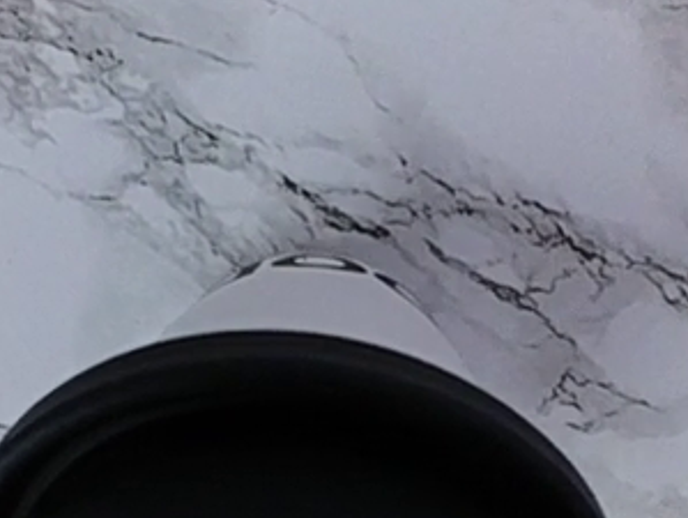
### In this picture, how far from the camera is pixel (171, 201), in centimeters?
Around 20.0 centimeters.

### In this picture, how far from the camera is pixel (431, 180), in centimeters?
Around 20.3 centimeters.

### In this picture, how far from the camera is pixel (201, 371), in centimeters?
Around 7.7 centimeters.

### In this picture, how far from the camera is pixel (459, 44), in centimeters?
Around 20.4 centimeters.

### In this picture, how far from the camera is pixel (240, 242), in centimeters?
Around 20.1 centimeters.

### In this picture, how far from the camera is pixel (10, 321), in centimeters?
Around 19.8 centimeters.

